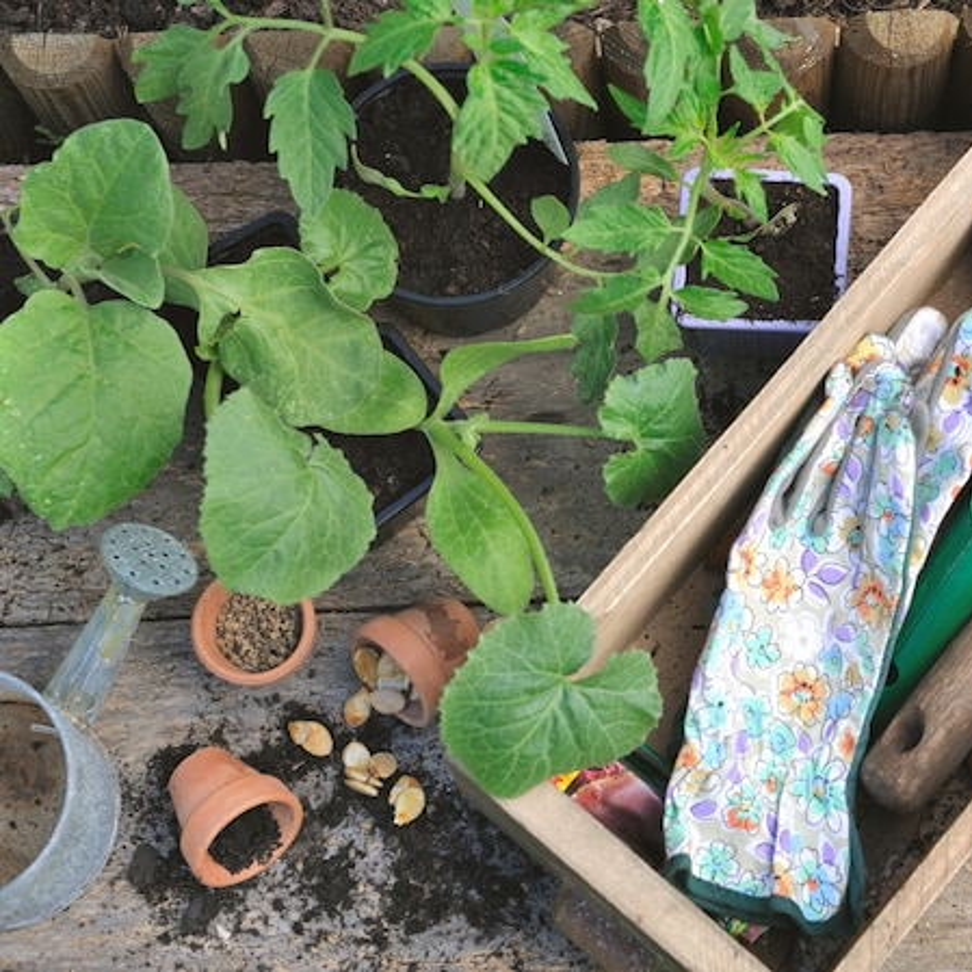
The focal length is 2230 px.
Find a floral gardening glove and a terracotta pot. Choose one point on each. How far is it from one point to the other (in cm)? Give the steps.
Floral gardening glove: pixel (821, 626), depth ≈ 87.9 cm
Terracotta pot: pixel (224, 804), depth ≈ 87.1 cm
Difference in the image plane ≈ 24.4 cm
Depth difference = 87.9 − 87.1 = 0.8 cm
Distance = √(difference in the image plane² + depth difference²) = √(24.4² + 0.8²) = 24.4 cm
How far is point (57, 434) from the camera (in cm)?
76.6
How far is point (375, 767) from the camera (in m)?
0.91
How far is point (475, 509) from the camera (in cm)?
83.6
